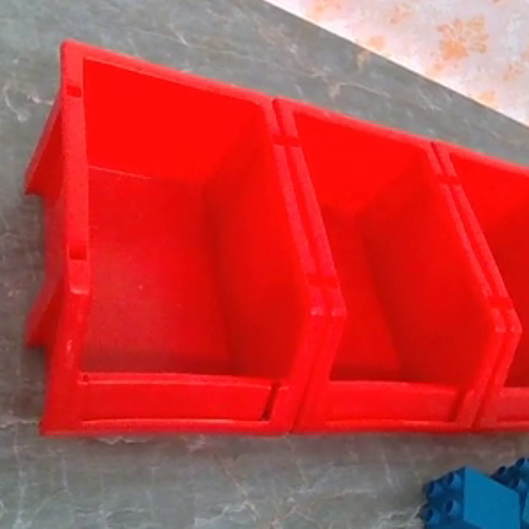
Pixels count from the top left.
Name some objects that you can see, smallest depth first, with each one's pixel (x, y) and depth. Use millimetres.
red plastic bin: [177, 292], 384 mm
red plastic bin: [418, 335], 428 mm

